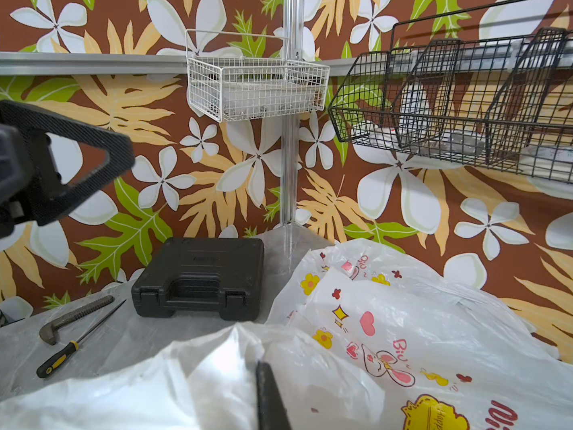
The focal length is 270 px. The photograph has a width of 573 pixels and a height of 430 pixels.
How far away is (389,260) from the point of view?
22.02 inches

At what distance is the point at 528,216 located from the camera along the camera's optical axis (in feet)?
1.466

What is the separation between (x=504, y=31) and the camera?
415 millimetres

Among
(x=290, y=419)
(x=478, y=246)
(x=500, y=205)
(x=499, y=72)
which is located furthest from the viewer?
(x=478, y=246)

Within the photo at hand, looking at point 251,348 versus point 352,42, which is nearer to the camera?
point 251,348

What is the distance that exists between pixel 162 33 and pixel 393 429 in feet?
2.294

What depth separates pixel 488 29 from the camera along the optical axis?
1.398ft

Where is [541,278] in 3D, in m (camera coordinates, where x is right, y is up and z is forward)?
(0.373, -0.089, 0.451)

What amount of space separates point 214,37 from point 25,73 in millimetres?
351

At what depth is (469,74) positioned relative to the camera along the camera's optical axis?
456 mm

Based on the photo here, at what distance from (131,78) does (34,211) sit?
46.0 centimetres

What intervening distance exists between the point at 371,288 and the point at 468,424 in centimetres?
17.1

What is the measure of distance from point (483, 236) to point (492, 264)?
4.5 centimetres

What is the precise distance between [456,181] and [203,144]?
1.709 ft

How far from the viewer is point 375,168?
62.4 cm

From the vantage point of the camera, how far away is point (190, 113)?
1.961ft

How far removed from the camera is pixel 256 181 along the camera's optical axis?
78.2cm

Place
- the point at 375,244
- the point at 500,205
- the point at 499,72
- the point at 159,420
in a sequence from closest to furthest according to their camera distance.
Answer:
1. the point at 159,420
2. the point at 499,72
3. the point at 500,205
4. the point at 375,244

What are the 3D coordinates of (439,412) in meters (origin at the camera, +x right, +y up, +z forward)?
(0.184, -0.225, 0.350)

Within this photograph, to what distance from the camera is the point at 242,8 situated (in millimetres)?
601

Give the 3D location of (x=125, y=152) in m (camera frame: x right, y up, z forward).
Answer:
(-0.084, 0.030, 0.132)

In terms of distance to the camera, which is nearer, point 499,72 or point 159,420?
point 159,420

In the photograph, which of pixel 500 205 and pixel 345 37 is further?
pixel 345 37
